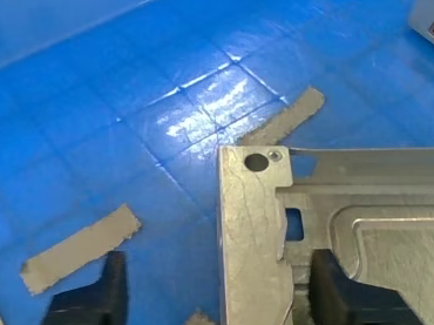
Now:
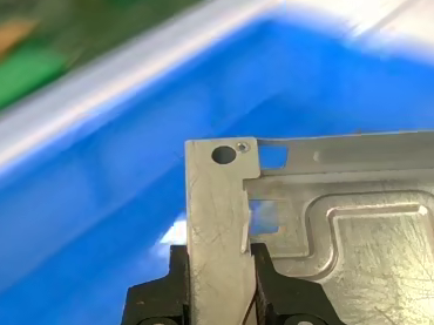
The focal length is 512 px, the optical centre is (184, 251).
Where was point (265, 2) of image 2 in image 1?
out of view
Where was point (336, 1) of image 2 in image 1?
out of view
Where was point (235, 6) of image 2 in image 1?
out of view
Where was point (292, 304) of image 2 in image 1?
on the gripper
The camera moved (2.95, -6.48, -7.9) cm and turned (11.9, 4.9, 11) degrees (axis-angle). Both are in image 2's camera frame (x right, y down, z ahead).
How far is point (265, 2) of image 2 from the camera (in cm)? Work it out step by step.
Same point in image 1: out of view, so can't triangulate
Estimated depth ≈ 57.9 cm
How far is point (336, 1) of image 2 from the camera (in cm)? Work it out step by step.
Same point in image 1: out of view, so can't triangulate
Estimated depth ≈ 57.2 cm
